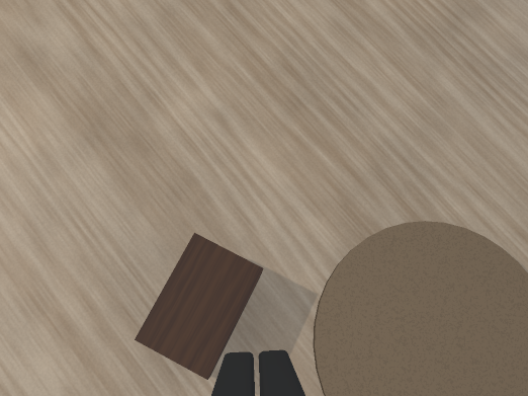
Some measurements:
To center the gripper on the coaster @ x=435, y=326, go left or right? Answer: Right
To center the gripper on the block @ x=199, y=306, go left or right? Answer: Left
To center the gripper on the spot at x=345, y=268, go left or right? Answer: Right
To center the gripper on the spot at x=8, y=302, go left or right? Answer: Left
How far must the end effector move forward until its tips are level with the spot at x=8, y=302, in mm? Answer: Approximately 76 mm
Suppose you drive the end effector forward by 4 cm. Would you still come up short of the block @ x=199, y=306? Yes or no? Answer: Yes
